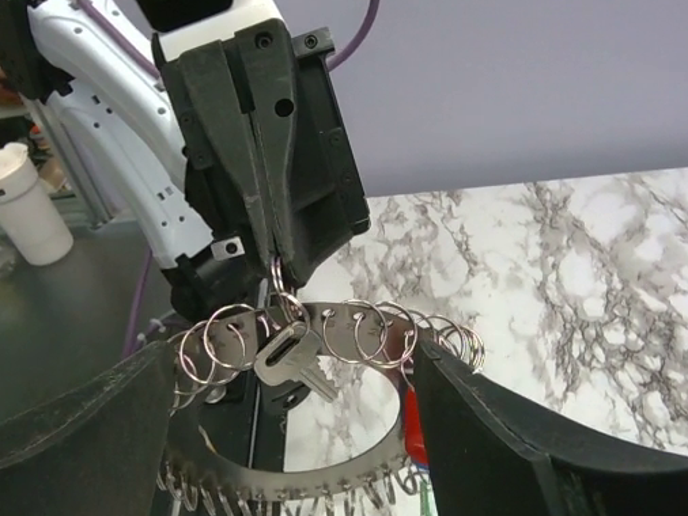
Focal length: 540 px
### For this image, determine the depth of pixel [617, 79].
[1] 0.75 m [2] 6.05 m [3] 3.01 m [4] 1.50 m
1

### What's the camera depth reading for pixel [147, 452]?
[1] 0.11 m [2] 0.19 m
1

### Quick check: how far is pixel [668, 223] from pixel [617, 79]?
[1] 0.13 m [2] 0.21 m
2

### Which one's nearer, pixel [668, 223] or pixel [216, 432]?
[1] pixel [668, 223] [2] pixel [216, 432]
2

